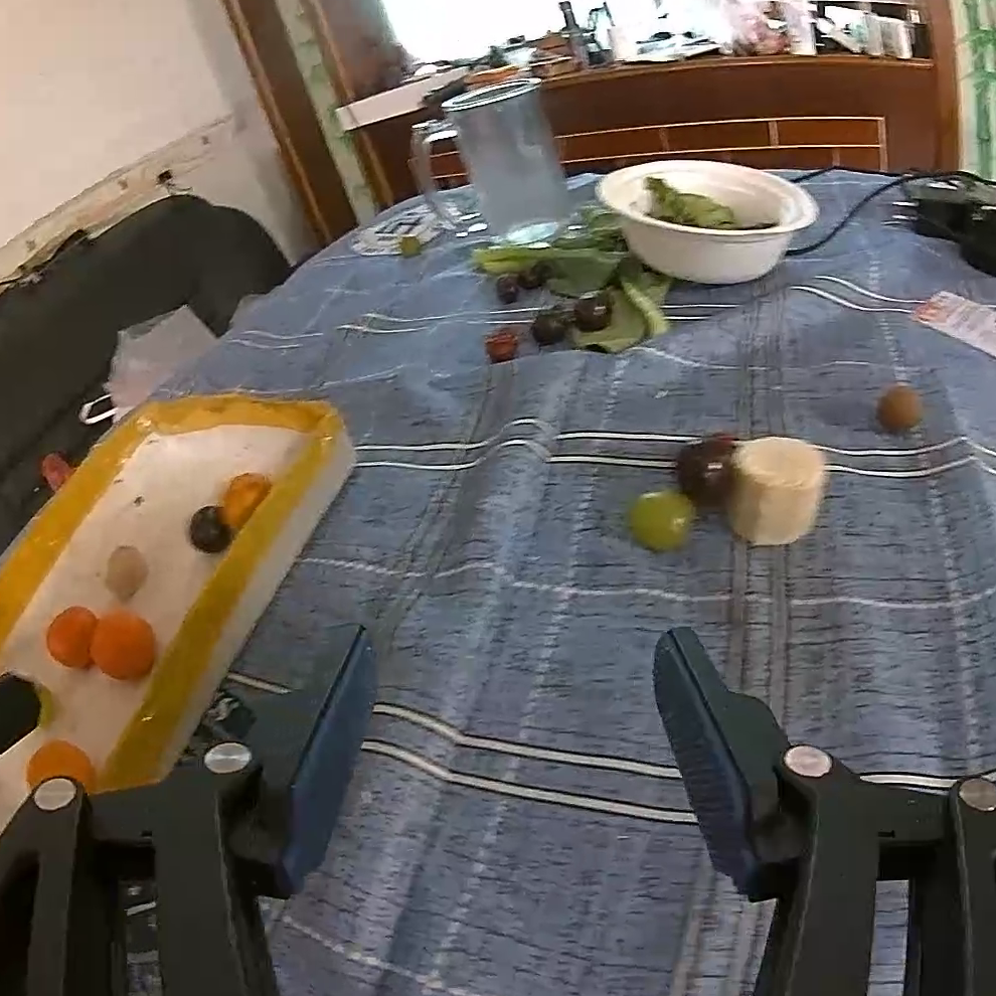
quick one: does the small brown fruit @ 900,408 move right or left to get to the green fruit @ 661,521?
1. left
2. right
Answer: 1
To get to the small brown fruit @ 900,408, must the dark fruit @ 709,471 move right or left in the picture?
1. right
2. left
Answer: 1
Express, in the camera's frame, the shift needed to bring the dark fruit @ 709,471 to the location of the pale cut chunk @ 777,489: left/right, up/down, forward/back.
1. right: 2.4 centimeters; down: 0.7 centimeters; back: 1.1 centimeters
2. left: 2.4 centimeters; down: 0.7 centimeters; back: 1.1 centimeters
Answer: 1
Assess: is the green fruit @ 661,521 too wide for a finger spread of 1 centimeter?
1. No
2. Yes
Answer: 2
